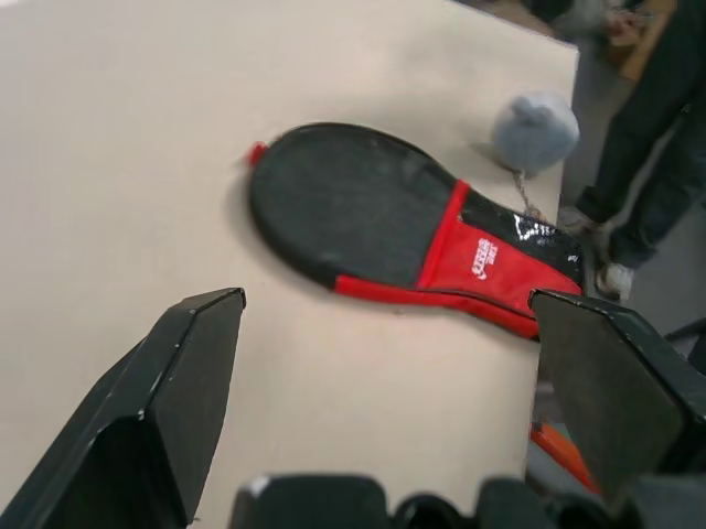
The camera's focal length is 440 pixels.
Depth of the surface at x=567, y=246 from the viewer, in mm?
333 millimetres
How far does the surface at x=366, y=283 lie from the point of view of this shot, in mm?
285 millimetres
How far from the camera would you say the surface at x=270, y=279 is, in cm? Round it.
30 centimetres
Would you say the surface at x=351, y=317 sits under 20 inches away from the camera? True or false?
true
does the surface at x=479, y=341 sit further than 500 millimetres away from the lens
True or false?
false
